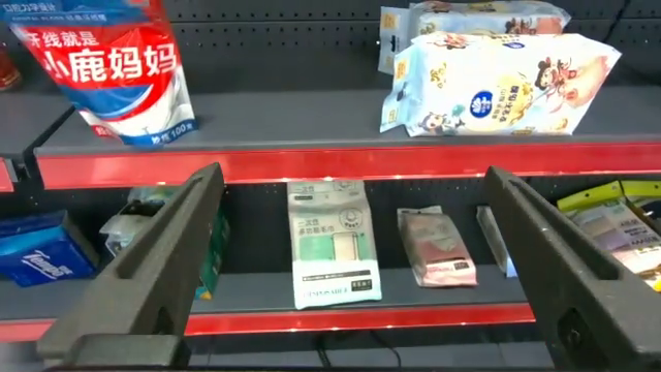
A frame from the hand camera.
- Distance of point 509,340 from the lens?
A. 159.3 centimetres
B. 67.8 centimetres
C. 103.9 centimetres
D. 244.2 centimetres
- C. 103.9 centimetres
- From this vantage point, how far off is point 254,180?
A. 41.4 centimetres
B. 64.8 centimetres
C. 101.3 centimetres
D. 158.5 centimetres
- A. 41.4 centimetres
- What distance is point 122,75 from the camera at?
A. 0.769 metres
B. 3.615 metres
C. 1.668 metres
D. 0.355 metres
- D. 0.355 metres
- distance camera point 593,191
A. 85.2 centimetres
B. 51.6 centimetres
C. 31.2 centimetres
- A. 85.2 centimetres
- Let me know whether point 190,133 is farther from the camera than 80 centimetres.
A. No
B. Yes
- A. No
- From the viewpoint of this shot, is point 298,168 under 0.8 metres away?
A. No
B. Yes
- B. Yes
